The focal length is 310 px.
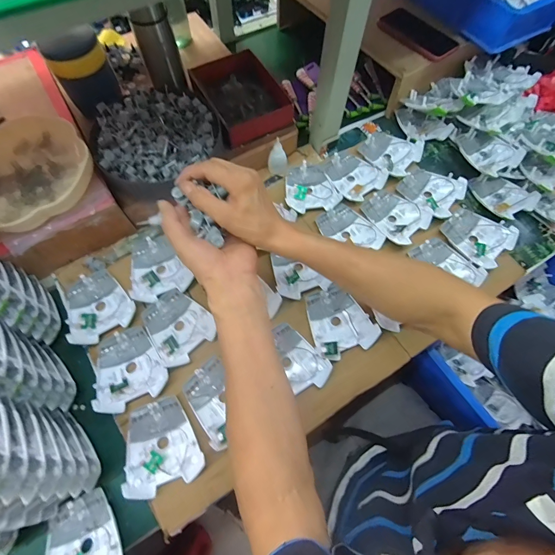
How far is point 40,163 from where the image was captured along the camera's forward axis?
0.497 metres

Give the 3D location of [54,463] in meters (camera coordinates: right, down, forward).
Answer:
(-0.251, 0.210, 0.353)

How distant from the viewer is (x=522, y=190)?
58.9cm

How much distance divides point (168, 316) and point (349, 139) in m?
0.507

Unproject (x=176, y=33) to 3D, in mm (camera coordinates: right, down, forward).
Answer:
(-207, -501, 642)

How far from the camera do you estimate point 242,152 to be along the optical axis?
1.887ft

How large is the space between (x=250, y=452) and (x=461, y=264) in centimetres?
44.5

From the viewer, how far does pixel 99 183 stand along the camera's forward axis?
48.9 cm

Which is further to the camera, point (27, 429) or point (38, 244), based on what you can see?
point (38, 244)

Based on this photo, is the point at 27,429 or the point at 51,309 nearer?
the point at 27,429

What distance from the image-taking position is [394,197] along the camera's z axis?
586mm

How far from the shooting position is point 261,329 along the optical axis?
34.8 centimetres

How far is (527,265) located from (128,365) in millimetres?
685

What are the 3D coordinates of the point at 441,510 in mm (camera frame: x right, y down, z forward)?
(135, 192, 258)

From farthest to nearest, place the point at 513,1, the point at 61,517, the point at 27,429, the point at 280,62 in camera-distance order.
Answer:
the point at 280,62 → the point at 513,1 → the point at 61,517 → the point at 27,429

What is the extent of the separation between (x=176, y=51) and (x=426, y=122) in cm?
50.9

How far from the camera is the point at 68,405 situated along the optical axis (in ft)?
1.474

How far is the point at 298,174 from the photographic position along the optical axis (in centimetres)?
59.7

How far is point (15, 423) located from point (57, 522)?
0.545 feet

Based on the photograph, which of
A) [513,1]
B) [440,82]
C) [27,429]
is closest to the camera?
[27,429]

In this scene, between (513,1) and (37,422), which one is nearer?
(37,422)

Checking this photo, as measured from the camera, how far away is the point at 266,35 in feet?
2.664

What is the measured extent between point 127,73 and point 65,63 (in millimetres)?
129
